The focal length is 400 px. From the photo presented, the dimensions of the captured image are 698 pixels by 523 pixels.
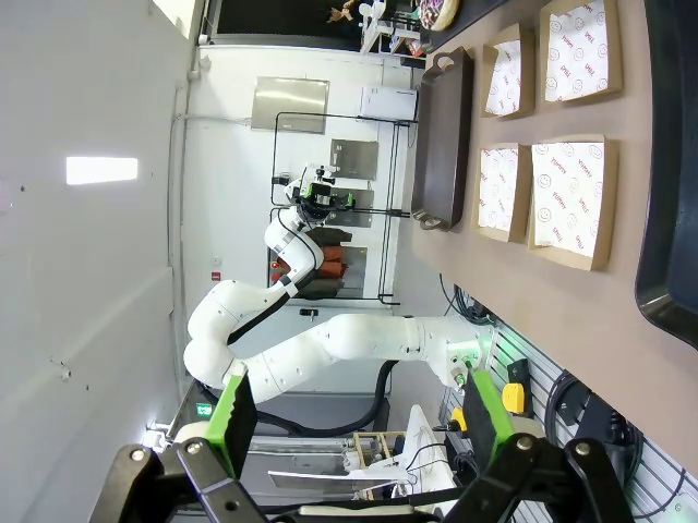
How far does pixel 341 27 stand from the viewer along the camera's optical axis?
430.2cm

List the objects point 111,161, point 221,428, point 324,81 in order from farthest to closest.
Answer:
point 324,81
point 111,161
point 221,428

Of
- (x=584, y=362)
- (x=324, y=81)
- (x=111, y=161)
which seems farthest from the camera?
(x=324, y=81)

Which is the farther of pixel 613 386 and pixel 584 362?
pixel 584 362

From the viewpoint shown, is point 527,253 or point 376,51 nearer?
point 527,253

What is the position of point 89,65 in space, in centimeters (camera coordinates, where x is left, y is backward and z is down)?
(176.1, -199.2, -139.2)

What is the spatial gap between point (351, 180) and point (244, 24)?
8.217ft

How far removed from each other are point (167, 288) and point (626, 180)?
4.353 m

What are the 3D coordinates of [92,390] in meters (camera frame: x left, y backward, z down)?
(1.849, -2.315, 0.851)

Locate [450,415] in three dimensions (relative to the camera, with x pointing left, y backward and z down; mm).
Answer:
(-286, -1050, 410)

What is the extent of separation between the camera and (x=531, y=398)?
71.2cm

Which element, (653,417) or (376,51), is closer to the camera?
(653,417)

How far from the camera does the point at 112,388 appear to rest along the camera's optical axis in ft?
8.681

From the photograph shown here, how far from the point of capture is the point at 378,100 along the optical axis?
166.68 inches

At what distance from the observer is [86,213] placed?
2274 mm

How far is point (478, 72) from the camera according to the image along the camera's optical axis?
67.6 centimetres

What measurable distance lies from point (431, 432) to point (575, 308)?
2.502ft

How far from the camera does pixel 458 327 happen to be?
95.0 cm

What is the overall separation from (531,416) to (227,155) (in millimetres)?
4339

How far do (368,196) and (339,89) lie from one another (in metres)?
1.325

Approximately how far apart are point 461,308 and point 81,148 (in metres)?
2.529

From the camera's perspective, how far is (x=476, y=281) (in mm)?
697

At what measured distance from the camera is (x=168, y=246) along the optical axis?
13.293ft
